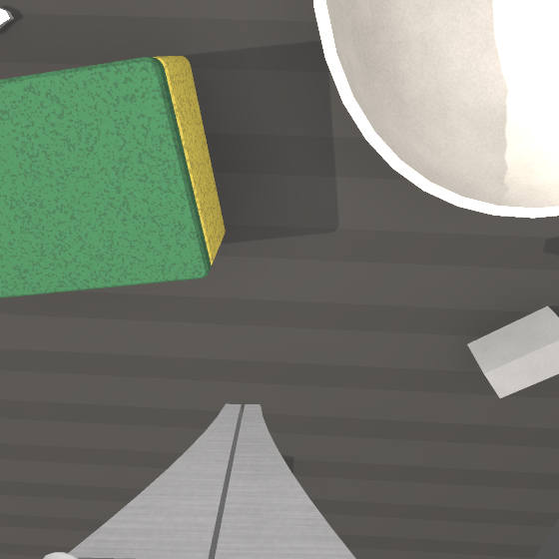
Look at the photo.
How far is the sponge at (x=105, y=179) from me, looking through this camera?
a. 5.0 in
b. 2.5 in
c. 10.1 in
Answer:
a.
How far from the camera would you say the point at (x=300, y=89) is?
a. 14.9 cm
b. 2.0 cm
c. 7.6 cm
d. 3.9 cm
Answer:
a.
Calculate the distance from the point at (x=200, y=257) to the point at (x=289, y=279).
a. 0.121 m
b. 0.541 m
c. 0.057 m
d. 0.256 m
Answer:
c.
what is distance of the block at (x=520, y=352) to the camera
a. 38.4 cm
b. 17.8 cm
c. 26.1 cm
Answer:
b.
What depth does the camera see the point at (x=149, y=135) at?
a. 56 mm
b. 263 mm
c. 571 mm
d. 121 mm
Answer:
d.
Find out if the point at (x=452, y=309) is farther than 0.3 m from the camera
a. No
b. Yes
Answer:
a.
